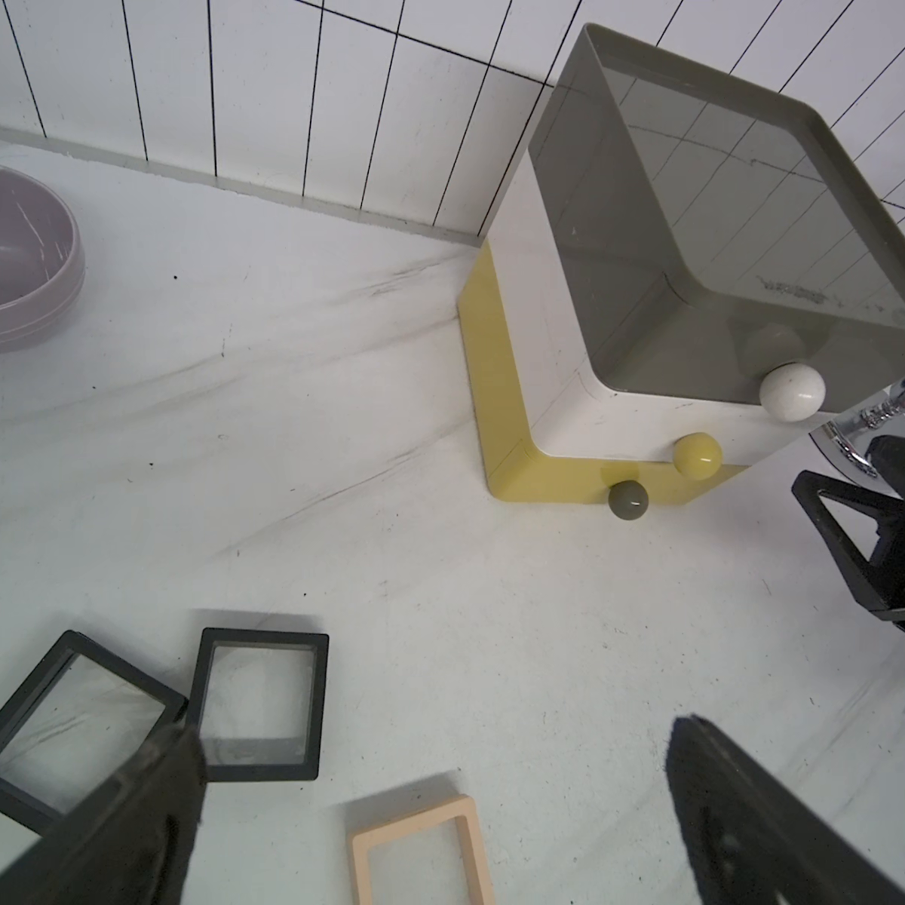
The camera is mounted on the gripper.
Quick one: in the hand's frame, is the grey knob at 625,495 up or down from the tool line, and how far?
10.8 centimetres down
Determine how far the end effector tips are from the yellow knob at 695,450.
29.1 centimetres
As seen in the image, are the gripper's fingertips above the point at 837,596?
no
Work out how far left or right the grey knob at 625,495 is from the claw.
15.3 centimetres to the right
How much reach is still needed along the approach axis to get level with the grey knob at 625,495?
26.1 centimetres
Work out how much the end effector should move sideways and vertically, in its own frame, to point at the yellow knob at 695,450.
17.5 centimetres to the right, 5.6 centimetres down
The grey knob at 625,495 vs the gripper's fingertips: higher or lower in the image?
higher
